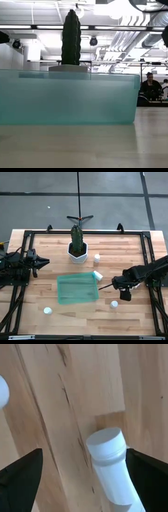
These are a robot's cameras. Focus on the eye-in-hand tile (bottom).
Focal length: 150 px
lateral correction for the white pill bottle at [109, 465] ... Right
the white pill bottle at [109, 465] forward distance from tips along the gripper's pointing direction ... 2.0 cm
